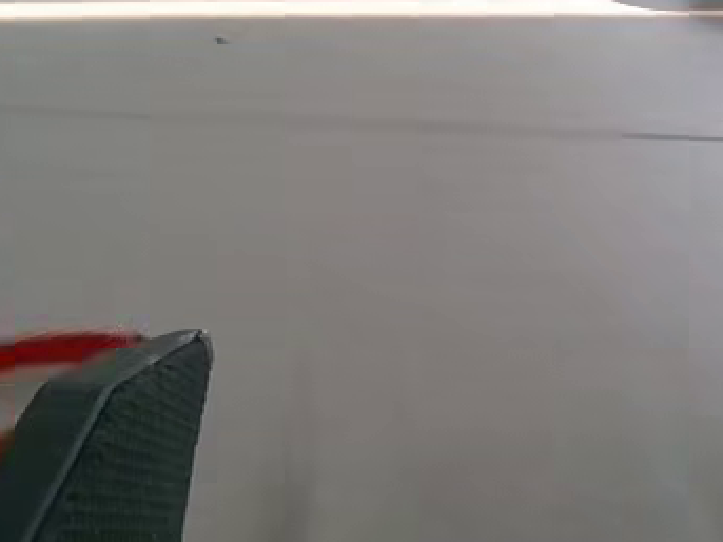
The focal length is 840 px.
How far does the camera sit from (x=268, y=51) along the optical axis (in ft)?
1.166

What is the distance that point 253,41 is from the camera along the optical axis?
365 mm

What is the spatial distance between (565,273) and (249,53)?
0.193 metres

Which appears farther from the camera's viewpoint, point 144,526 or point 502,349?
point 502,349

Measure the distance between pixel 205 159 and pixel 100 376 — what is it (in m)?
0.194

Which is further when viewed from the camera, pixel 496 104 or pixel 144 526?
pixel 496 104

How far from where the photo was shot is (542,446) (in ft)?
0.525

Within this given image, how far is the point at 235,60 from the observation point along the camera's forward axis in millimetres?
344

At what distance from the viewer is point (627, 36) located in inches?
14.96

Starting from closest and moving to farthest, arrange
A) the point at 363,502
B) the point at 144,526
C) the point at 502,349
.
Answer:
the point at 144,526
the point at 363,502
the point at 502,349

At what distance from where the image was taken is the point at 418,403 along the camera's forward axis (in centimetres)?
17.1

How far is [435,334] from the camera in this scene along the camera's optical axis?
19.1cm

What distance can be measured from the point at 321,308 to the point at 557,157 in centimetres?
11.3

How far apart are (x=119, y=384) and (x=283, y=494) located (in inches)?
3.12

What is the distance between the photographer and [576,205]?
0.798ft

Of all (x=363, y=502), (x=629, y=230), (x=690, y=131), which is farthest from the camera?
(x=690, y=131)

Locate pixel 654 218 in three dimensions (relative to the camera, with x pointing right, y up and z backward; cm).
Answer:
(8.5, 1.5, -23.7)

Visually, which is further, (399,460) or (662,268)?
(662,268)

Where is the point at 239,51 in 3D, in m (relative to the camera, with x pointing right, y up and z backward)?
(-0.050, 0.091, -0.354)

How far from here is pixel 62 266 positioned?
21.6cm

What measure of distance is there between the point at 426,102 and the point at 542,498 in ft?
0.633

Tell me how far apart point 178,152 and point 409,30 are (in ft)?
0.519

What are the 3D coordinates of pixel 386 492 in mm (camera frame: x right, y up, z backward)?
(5, -41, -151)
